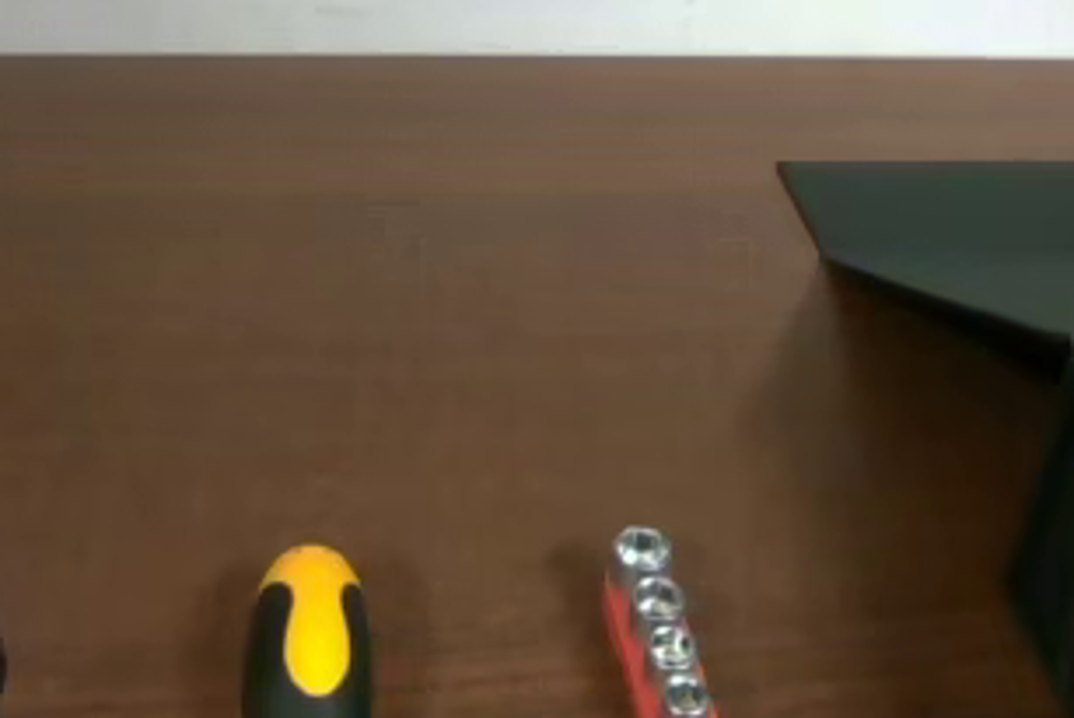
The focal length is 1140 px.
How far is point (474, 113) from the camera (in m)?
0.560
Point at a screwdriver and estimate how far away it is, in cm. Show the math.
Position in the image: (309, 681)
Edge pixels: (243, 689), (369, 689)
Size in pixels = 369 - 243 = 126 px
Physical size: about 2.8 cm
Depth = focal length * physical size / size in pixels = 1140 * 2.8 / 126 = 25.3 cm
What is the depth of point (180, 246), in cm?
44.8
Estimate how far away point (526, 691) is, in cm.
28.3
